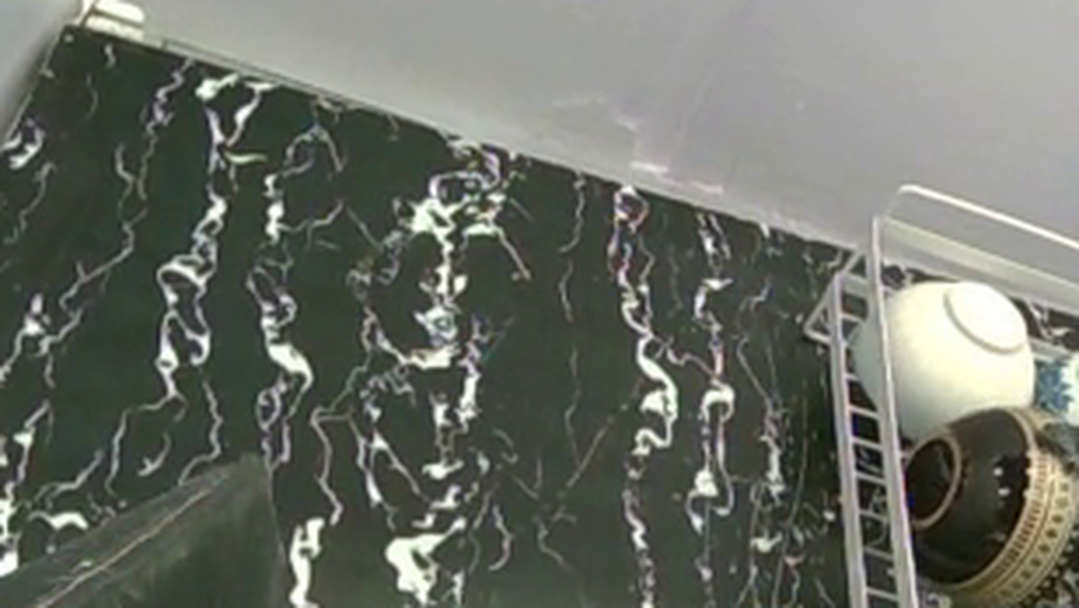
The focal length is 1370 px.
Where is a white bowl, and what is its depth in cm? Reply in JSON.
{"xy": [958, 347], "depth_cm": 81.0}
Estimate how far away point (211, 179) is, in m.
0.808
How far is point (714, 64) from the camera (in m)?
0.923
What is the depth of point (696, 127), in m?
0.957
